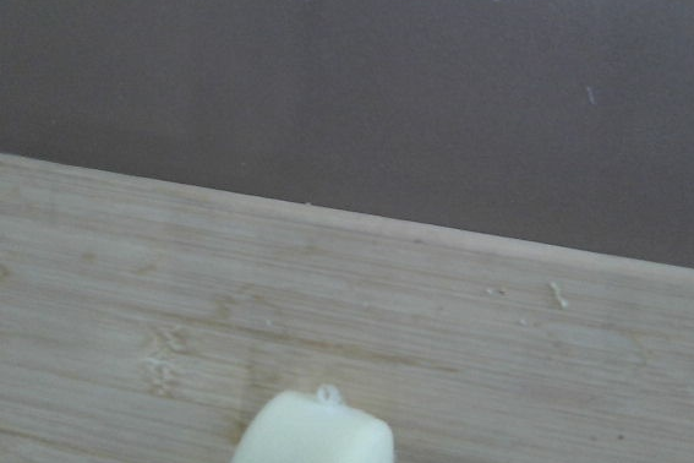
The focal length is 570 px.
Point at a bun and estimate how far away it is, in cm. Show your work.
Position in the image: (311, 457)
Edges: (235, 450), (394, 450)
Size in the image = 394 − 235 = 159 px
Physical size ≈ 4.1 cm
Depth = focal length × physical size / size in the image = 570 × 4.1 / 159 = 14.7 cm
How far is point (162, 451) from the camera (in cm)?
16.9
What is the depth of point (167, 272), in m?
0.166
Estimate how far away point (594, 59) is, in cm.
16.9
